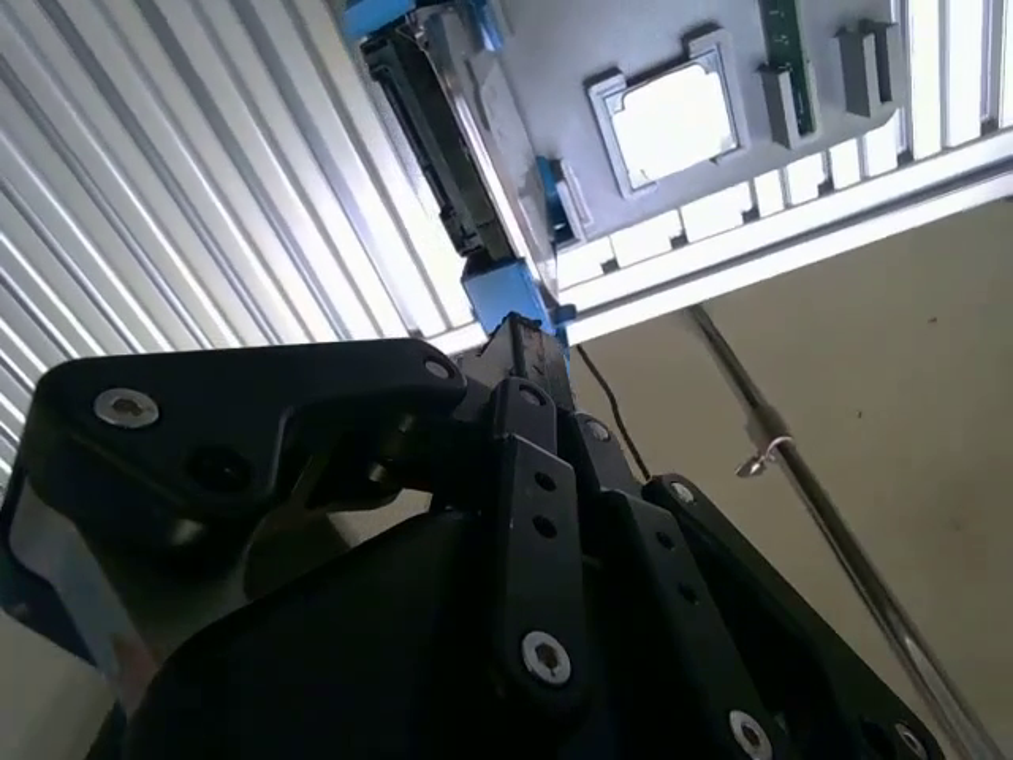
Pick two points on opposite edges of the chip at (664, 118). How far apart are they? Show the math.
True size ≈ 5.8 cm
Edges: (605, 141), (727, 95)
Apparent size = sqrt((727 - 605)^2 + (141 - 95)^2) = 130 px
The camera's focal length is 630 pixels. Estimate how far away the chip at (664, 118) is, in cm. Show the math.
Depth = focal length * true size / apparent size = 630 * 5.8 / 130 = 28.1 cm
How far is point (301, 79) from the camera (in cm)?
30.3
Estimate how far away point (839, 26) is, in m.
0.280
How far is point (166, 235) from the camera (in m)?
0.347
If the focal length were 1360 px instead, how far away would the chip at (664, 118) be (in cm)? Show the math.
Depth = focal length * true size / apparent size = 1360 * 5.8 / 130 = 60.7 cm
